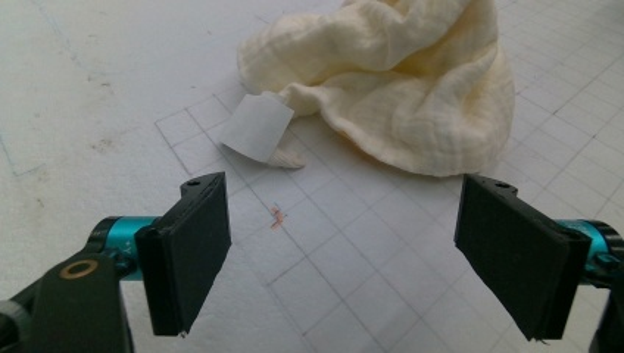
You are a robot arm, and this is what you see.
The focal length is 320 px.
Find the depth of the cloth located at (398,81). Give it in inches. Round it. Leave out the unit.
7
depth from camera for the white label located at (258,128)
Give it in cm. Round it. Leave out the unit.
17
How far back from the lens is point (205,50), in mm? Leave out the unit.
230
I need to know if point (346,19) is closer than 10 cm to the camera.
no
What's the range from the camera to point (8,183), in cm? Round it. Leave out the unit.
16
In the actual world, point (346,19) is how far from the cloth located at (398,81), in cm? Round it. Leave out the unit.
4
